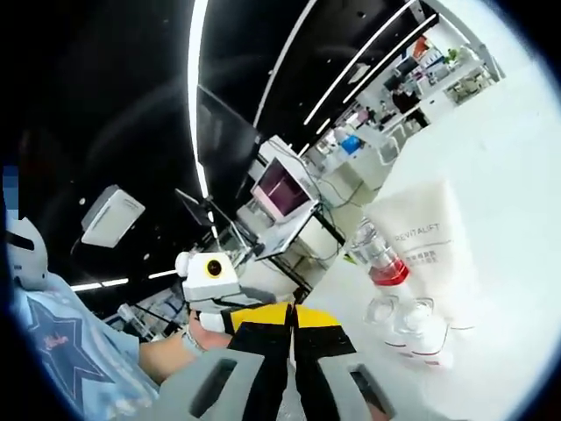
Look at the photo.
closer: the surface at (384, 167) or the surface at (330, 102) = surface at (384, 167)
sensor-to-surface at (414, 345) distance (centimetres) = 9
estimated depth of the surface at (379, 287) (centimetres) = 14
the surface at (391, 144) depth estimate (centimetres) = 193
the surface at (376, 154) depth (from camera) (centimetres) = 239
